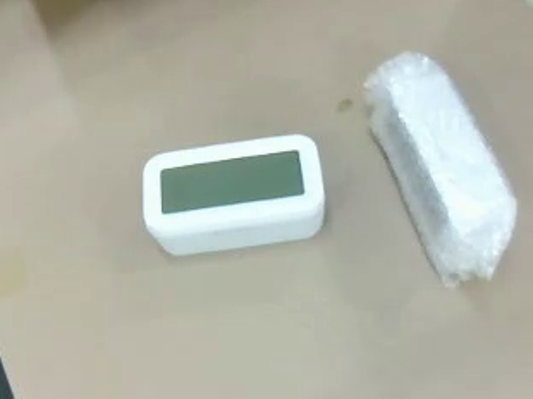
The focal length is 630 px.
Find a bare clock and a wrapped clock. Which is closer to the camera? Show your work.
Bare clock: pixel (236, 195), depth ≈ 41.7 cm
Wrapped clock: pixel (439, 169), depth ≈ 37.5 cm
Compare the depths: 37.5 < 41.7
Closer: wrapped clock
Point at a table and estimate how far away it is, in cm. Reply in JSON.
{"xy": [97, 59], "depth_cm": 54.4}
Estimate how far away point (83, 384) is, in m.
0.420
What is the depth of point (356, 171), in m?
0.458
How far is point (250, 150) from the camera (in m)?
0.430
